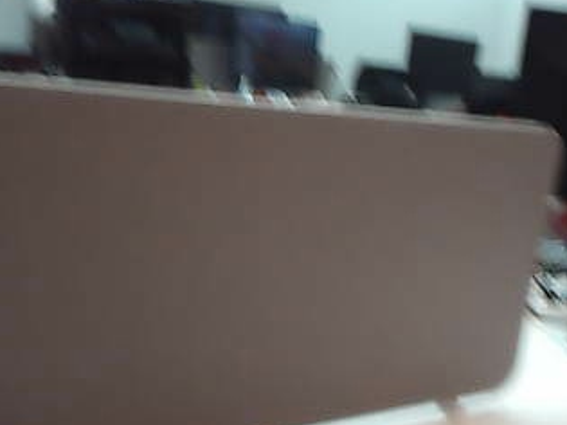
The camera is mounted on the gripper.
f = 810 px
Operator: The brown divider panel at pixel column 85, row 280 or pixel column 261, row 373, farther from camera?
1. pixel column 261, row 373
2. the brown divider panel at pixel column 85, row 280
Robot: 1
